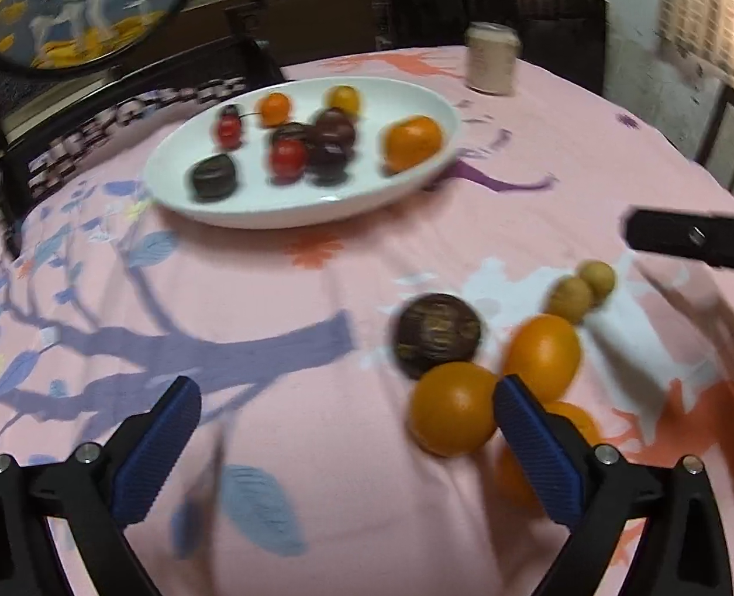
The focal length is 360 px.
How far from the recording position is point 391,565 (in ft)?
0.341

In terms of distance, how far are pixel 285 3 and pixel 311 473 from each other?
115.7 centimetres

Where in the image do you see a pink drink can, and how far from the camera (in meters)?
(492, 58), 0.342 meters

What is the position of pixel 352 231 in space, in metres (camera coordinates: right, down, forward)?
(-0.009, -0.040, 0.214)

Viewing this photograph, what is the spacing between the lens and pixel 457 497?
0.390ft

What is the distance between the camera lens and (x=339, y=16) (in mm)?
846

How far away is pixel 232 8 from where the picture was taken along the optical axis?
30.4 cm

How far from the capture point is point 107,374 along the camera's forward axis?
151 millimetres

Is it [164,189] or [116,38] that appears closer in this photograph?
[164,189]

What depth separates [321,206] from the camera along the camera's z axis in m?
0.179

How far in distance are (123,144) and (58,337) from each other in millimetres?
284

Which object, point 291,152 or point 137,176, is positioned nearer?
point 291,152

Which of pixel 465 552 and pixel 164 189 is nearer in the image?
pixel 465 552

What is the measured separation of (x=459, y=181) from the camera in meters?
0.248

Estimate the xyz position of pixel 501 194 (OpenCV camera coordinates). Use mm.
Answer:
(97, -73, 238)

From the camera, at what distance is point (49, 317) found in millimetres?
178

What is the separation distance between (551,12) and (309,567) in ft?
6.879

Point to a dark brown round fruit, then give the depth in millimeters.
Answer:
(438, 335), 145 millimeters

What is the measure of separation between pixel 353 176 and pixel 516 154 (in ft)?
0.484

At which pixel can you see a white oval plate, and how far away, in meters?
(251, 209), 0.175 meters
